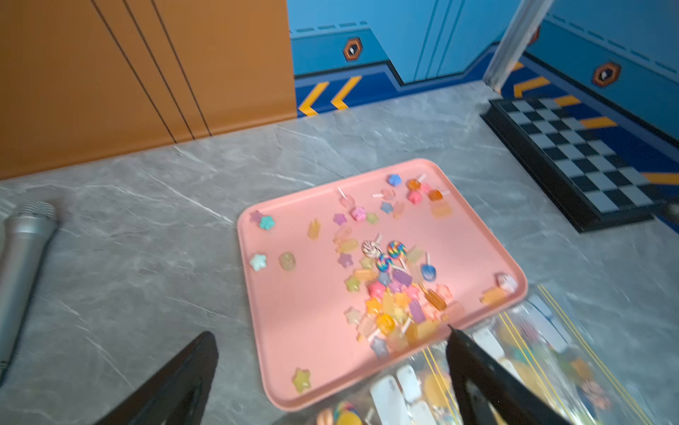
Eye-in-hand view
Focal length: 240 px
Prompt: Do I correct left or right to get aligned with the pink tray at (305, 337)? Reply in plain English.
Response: Left, judging by the image.

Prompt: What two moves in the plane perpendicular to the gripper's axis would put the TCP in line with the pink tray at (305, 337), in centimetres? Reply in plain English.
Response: It's 3.4 cm left and 18.4 cm down in the gripper's frame.

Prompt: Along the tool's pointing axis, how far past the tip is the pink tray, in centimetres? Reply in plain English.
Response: Around 13.8 cm to go.

